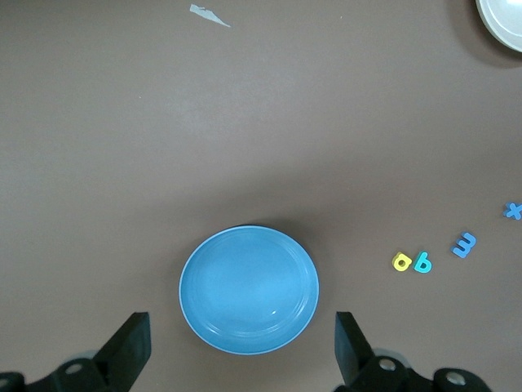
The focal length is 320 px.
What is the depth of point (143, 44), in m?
0.400
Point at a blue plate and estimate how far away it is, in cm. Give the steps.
Location: (249, 283)
Opposite edges: (179, 289), (318, 289)
Size in the image = 318 - 179 = 139 px
Actual size ≈ 19.5 cm
Depth = focal length · actual size / size in the image = 320 · 19.5 / 139 = 44.9 cm
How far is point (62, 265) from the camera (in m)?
0.445
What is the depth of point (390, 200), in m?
0.461
